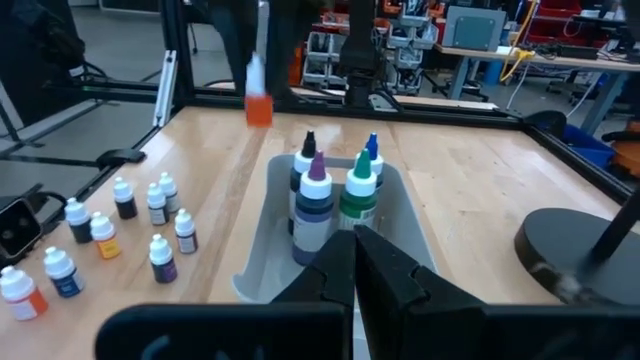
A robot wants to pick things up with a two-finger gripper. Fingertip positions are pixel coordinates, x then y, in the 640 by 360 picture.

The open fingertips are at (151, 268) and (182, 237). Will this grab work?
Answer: No

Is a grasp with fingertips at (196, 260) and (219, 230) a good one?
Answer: No

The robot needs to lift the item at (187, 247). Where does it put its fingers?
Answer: [[165, 243], [207, 233]]

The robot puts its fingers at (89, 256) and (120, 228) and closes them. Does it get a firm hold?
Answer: Yes

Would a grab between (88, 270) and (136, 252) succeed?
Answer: No

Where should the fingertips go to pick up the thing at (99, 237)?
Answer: [[82, 251], [128, 235]]

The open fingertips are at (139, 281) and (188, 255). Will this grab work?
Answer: Yes

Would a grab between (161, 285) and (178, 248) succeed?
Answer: Yes

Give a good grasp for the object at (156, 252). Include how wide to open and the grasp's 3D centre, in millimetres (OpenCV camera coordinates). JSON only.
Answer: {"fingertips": [[139, 274], [186, 259]], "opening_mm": 40, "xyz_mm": [-143, 77, 291]}

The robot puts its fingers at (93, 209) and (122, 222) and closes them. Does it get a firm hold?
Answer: No

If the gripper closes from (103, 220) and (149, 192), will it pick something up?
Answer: Yes

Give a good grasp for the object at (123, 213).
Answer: [[114, 212], [137, 198]]

